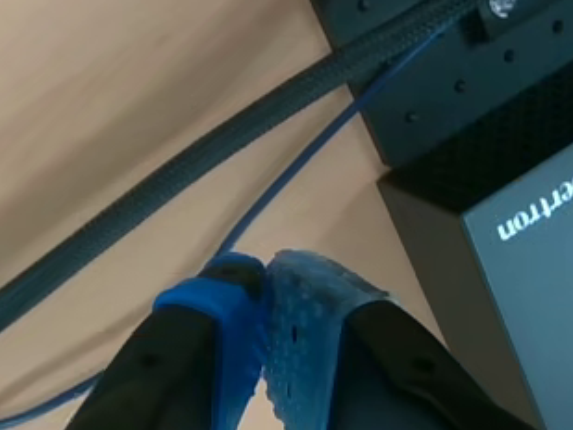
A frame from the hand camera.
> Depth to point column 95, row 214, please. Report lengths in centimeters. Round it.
Somewhere near 34 cm.
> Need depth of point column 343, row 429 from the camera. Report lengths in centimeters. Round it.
10 cm.
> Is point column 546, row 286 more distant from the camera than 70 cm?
no
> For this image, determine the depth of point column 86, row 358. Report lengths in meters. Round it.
It's about 0.36 m away.
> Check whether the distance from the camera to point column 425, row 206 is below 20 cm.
no
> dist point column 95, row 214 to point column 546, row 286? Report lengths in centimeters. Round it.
roughly 21 cm
